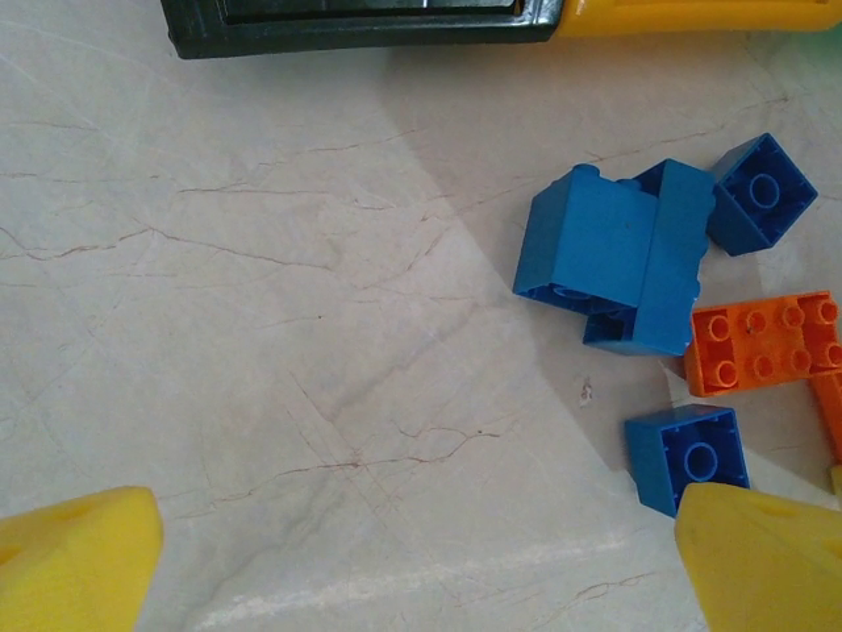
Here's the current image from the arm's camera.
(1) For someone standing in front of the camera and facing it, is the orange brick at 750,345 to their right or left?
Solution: left
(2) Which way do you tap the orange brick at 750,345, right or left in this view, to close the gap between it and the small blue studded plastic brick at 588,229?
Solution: left
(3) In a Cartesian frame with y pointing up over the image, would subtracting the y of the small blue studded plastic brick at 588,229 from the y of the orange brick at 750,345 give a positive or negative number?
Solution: negative
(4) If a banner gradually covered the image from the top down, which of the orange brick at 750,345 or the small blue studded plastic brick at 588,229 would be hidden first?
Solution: the small blue studded plastic brick
